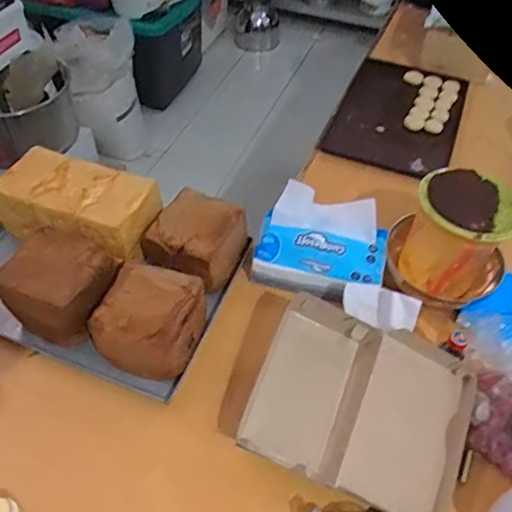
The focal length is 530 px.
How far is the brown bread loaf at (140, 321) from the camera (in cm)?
70.5
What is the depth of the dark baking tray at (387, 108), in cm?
110.1
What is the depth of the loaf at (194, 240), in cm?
79.0
